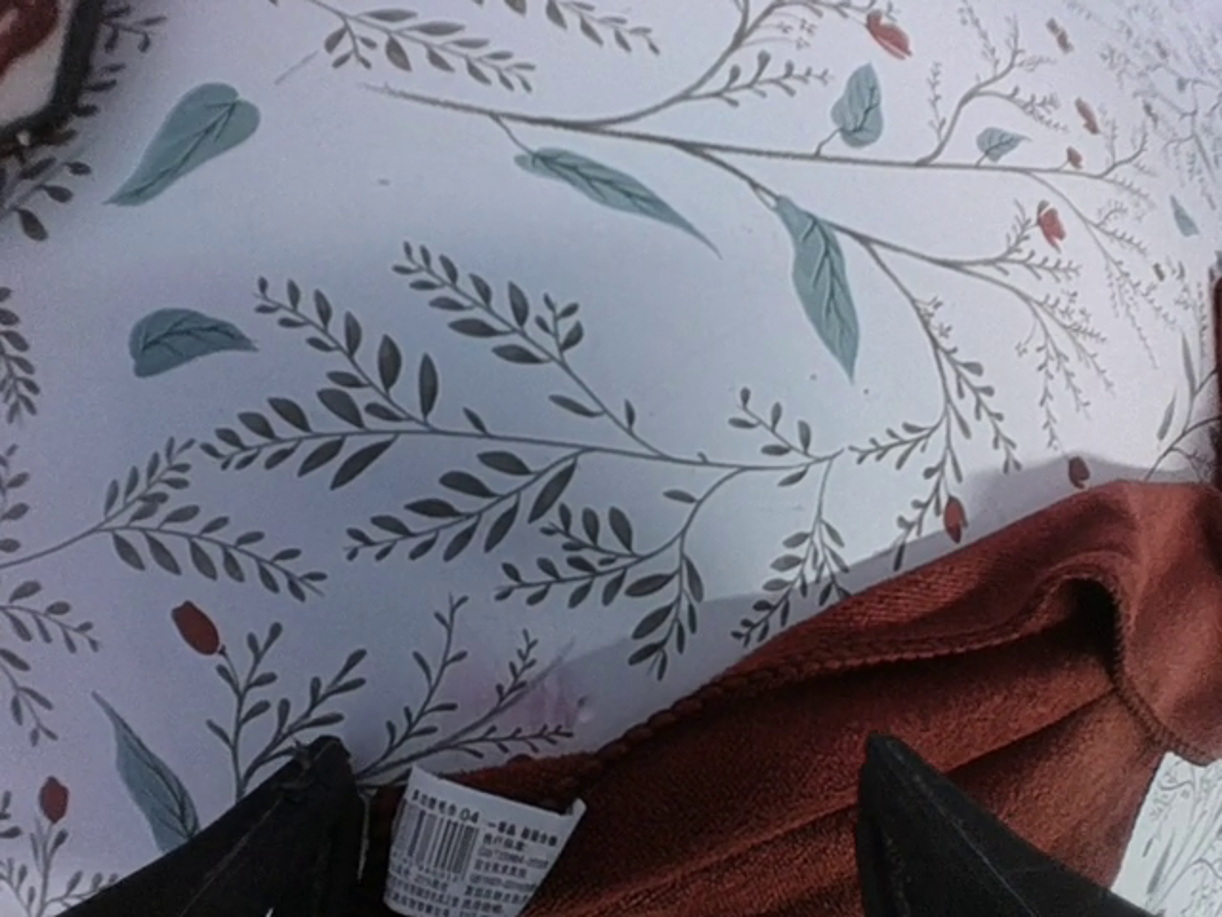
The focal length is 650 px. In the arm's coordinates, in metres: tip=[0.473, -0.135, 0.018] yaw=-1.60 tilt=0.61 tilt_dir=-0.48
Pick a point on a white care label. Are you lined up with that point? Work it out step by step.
White care label: pixel (472, 851)
Where the gripper would land if lowered vertically: (595, 763)
Error right in the image ≈ -0.022 m
Error up in the image ≈ -0.009 m
Image right, in the arm's axes = (cos(yaw), sin(yaw)) = (cos(-1.60), sin(-1.60)) = (-0.029, -1.000)
Image up, in the arm's axes = (-sin(yaw), cos(yaw)) = (1.000, -0.029)
Move = error right · image right + error up · image up = -0.022 · (-0.029, -1.000) + (-0.009) · (1.000, -0.029) = (-0.008, 0.022) m
Goal = tip + move = (0.473, -0.135) + (-0.008, 0.022) = (0.465, -0.113) m
Length of the move = √((-0.008)² + 0.022²) = 0.023 m
Lined up (within 0.02 m)? 0.023 ≥ 0.02, so no
